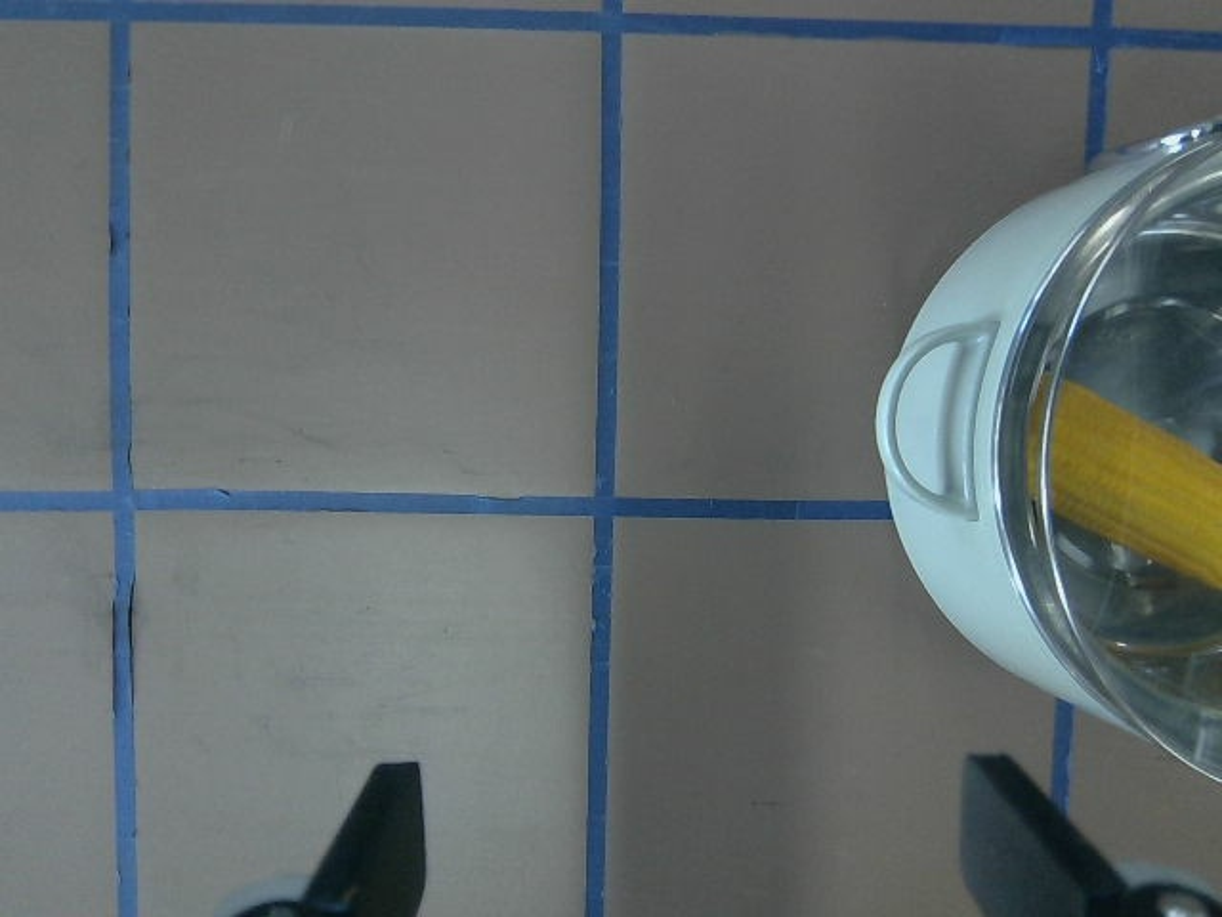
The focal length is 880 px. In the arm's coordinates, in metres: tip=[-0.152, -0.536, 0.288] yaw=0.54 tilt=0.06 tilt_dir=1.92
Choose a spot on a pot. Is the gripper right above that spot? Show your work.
Pot: pixel (1051, 419)
Going straight down, the gripper lands at: (634, 551)
Error right in the picture ~ 0.144 m
Error up in the picture ~ 0.064 m
Picture right, in the arm's axes = (cos(yaw), sin(yaw)) = (cos(0.54), sin(0.54)) = (0.858, 0.514)
Picture up, in the arm's axes = (-sin(yaw), cos(yaw)) = (-0.514, 0.858)
Move = error right * picture right + error up * picture up = 0.144 * (0.858, 0.514) + 0.064 * (-0.514, 0.858) = (0.091, 0.129) m
Goal = tip + move = (-0.152, -0.536) + (0.091, 0.129) = (-0.061, -0.407) m
Length of the move = sqrt(0.091**2 + 0.129**2) = 0.158 m
Lined up (within 0.02 m)? 0.158 >= 0.02, so no
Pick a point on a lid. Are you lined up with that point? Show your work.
Lid: pixel (1110, 415)
Going straight down, the gripper lands at: (634, 551)
Error right in the picture ~ 0.199 m
Error up in the picture ~ 0.065 m
Picture right, in the arm's axes = (cos(yaw), sin(yaw)) = (cos(0.54), sin(0.54)) = (0.858, 0.514)
Picture up, in the arm's axes = (-sin(yaw), cos(yaw)) = (-0.514, 0.858)
Move = error right * picture right + error up * picture up = 0.199 * (0.858, 0.514) + 0.065 * (-0.514, 0.858) = (0.137, 0.158) m
Goal = tip + move = (-0.152, -0.536) + (0.137, 0.158) = (-0.015, -0.378) m
Length of the move = sqrt(0.137**2 + 0.158**2) = 0.209 m
Lined up (within 0.02 m)? 0.209 >= 0.02, so no
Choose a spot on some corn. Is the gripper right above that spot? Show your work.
Corn: pixel (1131, 482)
Going straight down, the gripper lands at: (634, 551)
Error right in the picture ~ 0.210 m
Error up in the picture ~ 0.036 m
Picture right, in the arm's axes = (cos(yaw), sin(yaw)) = (cos(0.54), sin(0.54)) = (0.858, 0.514)
Picture up, in the arm's axes = (-sin(yaw), cos(yaw)) = (-0.514, 0.858)
Move = error right * picture right + error up * picture up = 0.210 * (0.858, 0.514) + 0.036 * (-0.514, 0.858) = (0.162, 0.139) m
Goal = tip + move = (-0.152, -0.536) + (0.162, 0.139) = (0.010, -0.397) m
Length of the move = sqrt(0.162**2 + 0.139**2) = 0.213 m
Lined up (within 0.02 m)? 0.213 >= 0.02, so no
